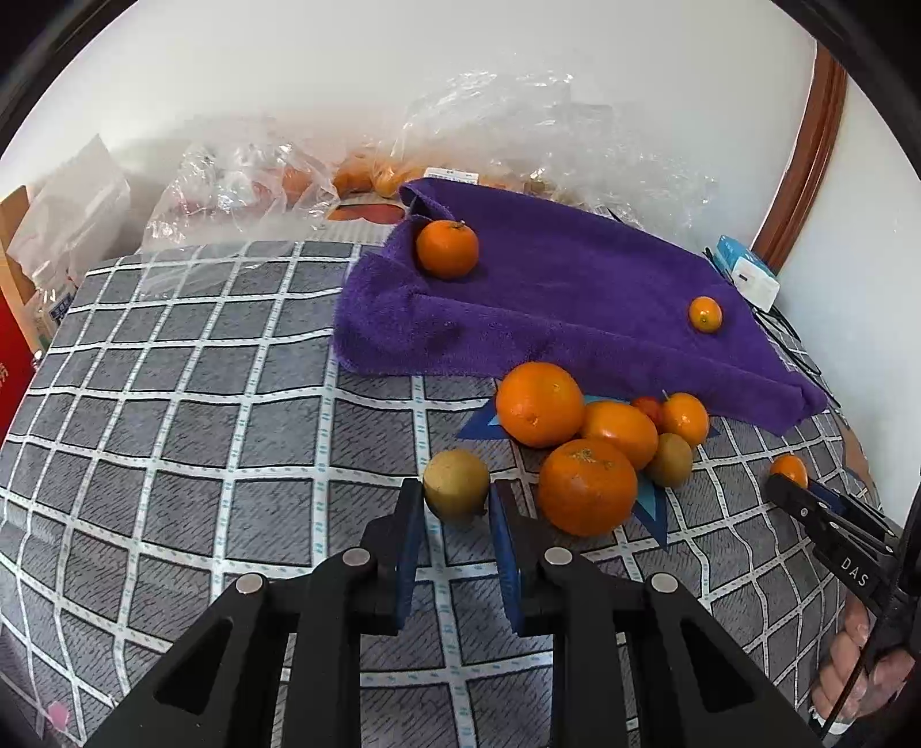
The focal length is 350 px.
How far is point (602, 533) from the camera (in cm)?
12.2
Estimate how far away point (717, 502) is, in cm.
15.3
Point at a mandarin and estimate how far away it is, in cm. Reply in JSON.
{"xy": [448, 249], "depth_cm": 20.3}
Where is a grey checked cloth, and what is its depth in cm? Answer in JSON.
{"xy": [202, 403], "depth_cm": 13.8}
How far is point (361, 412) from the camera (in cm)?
15.2
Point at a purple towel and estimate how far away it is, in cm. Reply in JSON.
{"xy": [564, 300], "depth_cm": 23.4}
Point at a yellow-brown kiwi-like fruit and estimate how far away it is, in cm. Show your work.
Position in the image: (456, 487)
Edge pixels: (456, 448), (456, 522)
Size in the image = 522 - 448 = 74 px
Real size: about 2.5 cm
Distance from the camera = focal length * real size / size in the image = 350 * 2.5 / 74 = 11.8 cm
